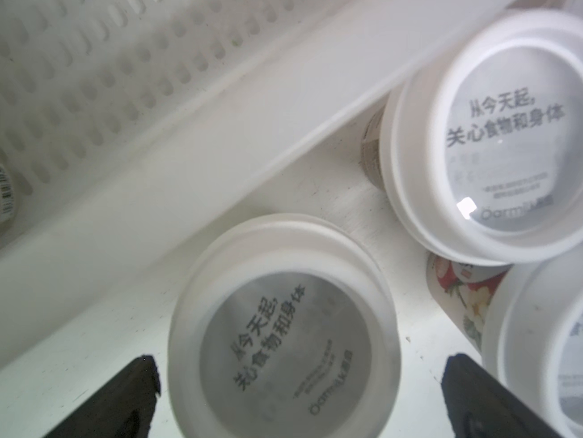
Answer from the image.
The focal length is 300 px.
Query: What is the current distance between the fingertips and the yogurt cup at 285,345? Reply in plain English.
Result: Straight-line range from the fingertips to the yogurt cup at 285,345: 9 mm.
